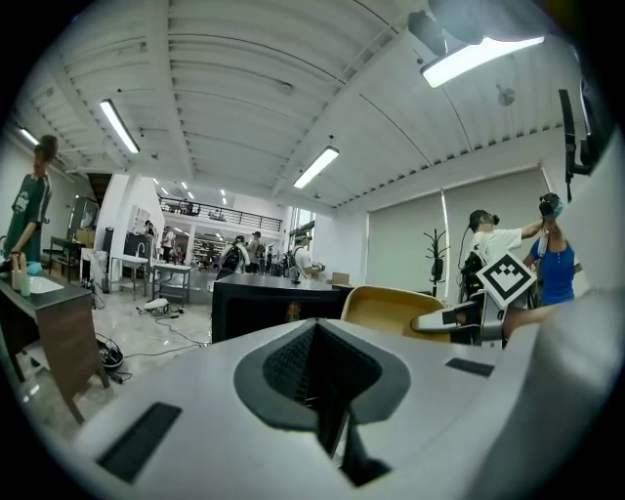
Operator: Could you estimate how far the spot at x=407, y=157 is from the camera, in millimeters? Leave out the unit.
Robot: 1859
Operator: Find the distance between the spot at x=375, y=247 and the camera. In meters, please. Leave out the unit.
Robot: 3.120
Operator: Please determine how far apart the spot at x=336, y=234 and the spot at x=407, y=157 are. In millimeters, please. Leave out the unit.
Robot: 2633
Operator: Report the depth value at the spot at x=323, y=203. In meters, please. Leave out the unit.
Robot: 4.029
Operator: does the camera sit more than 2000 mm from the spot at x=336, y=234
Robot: yes
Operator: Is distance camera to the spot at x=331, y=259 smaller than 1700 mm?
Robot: no
